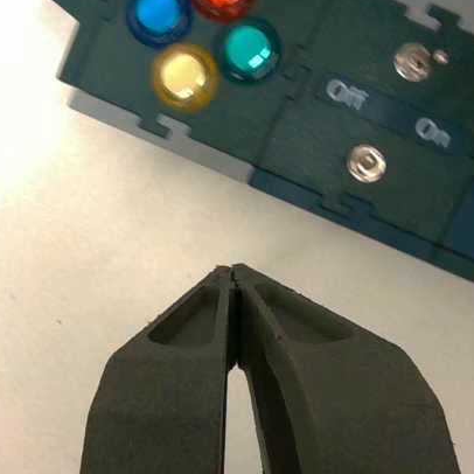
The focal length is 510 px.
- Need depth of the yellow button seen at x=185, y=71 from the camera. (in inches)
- Around 9.7 inches
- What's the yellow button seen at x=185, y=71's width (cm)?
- Around 3.2 centimetres
